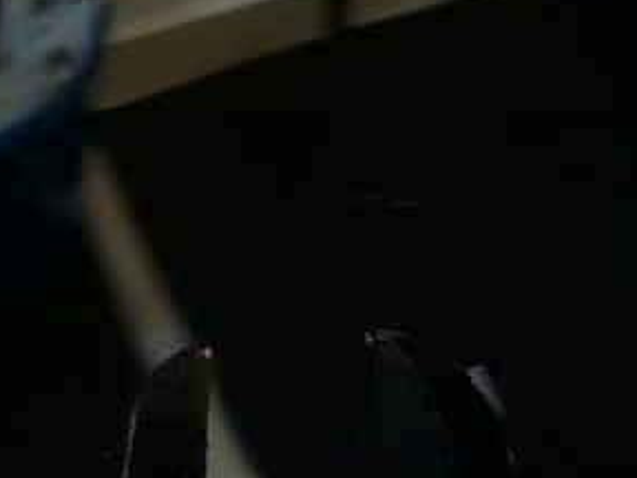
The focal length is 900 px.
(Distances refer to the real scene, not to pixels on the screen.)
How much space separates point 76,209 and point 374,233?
31.4cm

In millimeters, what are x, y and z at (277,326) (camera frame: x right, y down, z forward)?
(-43, 88, 905)

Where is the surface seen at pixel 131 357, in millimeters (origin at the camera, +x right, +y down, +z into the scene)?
(-185, 117, 880)

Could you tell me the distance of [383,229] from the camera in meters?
0.98

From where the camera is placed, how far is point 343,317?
2.997 feet

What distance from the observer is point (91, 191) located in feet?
3.27

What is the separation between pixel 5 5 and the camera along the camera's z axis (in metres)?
0.78

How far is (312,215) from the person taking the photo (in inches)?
39.04

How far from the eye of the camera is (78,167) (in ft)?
2.79

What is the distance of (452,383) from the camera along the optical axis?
3.64 inches

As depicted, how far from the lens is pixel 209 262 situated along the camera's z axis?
0.95 meters

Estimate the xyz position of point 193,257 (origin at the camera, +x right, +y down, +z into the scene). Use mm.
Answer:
(-134, 21, 953)

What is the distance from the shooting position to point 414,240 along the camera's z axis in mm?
977
